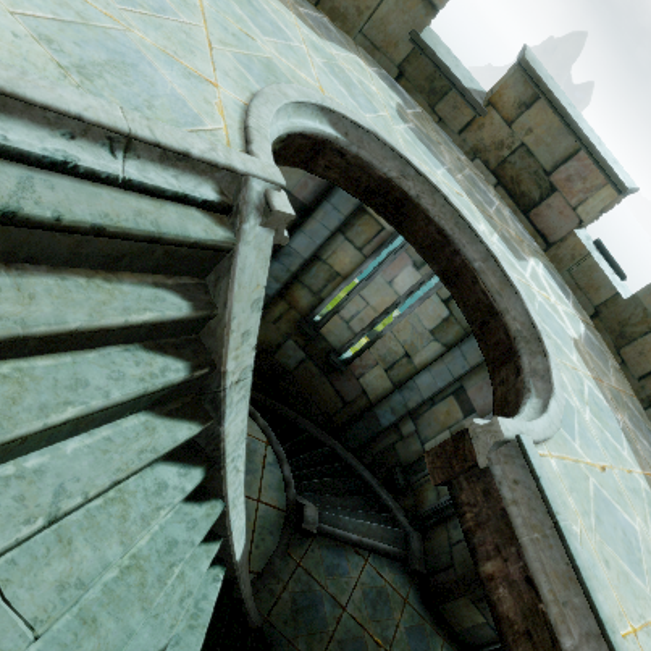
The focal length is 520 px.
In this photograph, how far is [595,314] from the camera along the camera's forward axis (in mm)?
7436

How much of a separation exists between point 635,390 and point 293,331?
20.9ft

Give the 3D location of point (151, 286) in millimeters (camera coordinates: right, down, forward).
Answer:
(-890, -187, 2838)

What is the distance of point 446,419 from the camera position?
356 inches

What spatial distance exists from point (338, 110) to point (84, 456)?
12.2 ft

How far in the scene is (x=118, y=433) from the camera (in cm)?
282

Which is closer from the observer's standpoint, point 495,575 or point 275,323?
point 495,575

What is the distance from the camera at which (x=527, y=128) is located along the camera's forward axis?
7.66 metres

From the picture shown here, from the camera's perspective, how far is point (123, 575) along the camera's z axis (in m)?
2.88

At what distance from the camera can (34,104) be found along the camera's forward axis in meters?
2.27

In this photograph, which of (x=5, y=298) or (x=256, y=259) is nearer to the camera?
(x=5, y=298)

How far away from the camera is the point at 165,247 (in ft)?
9.10

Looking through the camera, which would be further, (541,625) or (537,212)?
(537,212)

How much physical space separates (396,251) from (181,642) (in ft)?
23.3

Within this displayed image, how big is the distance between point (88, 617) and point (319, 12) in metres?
6.98

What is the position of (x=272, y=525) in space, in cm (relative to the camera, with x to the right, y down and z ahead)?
(-73, 285, 719)

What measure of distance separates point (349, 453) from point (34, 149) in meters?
8.92

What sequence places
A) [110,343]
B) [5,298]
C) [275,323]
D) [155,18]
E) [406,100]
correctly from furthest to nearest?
[275,323] → [406,100] → [155,18] → [110,343] → [5,298]

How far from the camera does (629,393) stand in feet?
21.2

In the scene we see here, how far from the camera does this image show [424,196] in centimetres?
577

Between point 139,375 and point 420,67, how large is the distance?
6626 millimetres

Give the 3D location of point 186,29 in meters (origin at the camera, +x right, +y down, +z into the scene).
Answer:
(-0.92, -2.00, 3.89)

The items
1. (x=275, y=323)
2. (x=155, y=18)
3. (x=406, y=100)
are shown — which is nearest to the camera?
(x=155, y=18)
